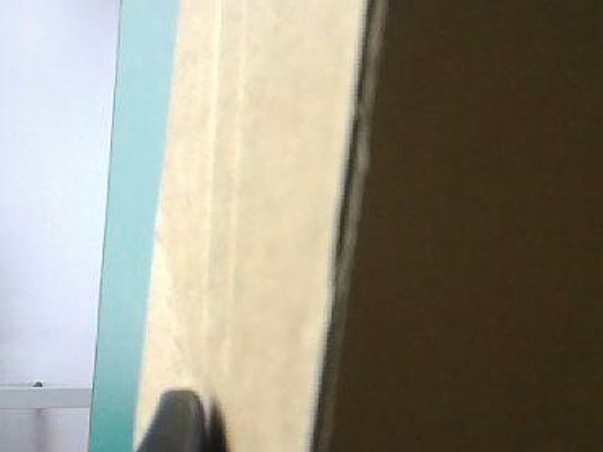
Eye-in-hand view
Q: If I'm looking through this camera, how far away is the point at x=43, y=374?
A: 2259 mm
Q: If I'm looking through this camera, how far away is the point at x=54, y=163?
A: 2327 mm
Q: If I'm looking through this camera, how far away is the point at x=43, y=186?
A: 2369 mm
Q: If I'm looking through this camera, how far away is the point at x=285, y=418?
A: 74 mm
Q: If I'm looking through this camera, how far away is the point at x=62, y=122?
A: 2306 mm
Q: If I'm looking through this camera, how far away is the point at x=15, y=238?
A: 2484 mm
